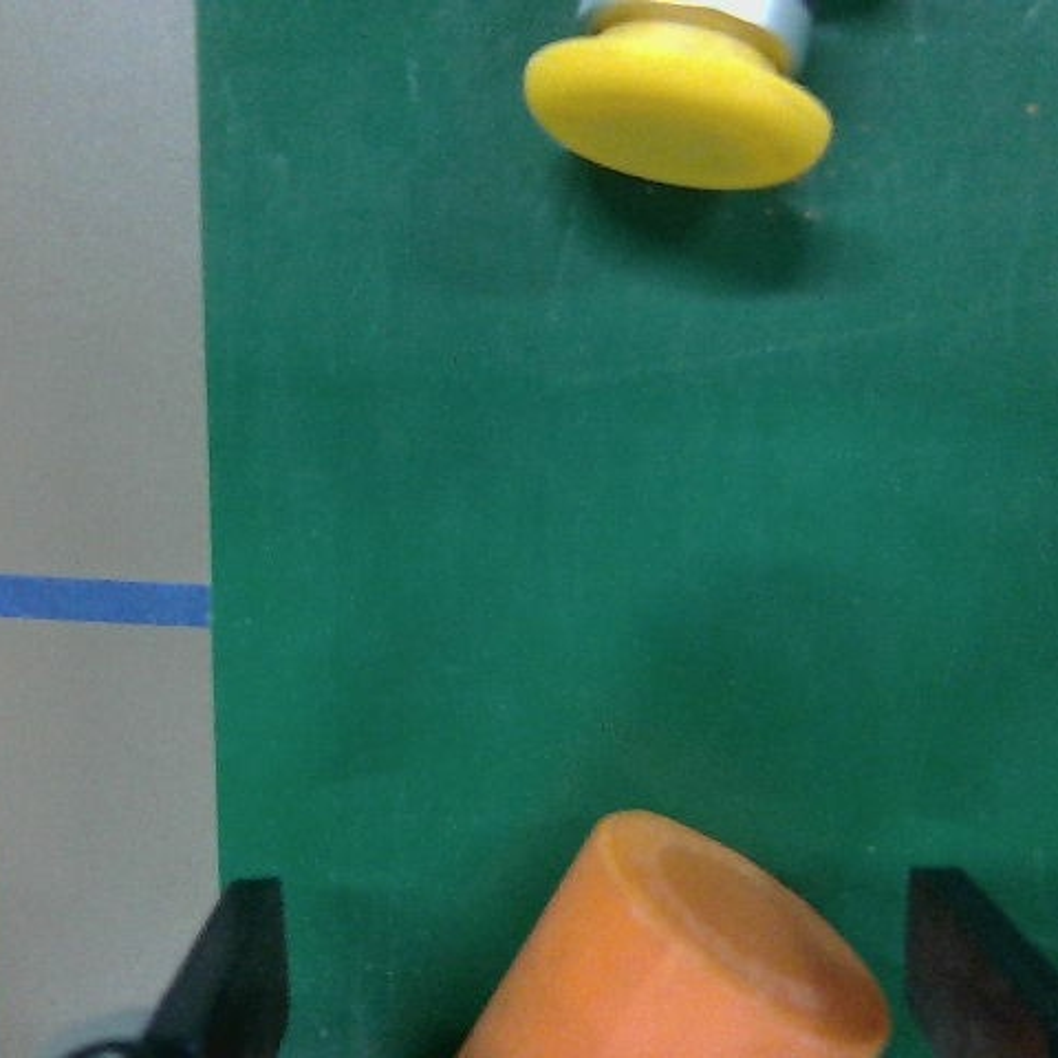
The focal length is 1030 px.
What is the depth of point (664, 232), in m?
0.149
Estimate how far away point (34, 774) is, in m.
0.244
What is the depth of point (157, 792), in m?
0.242
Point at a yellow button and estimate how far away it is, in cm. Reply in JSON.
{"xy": [657, 100], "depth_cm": 13.1}
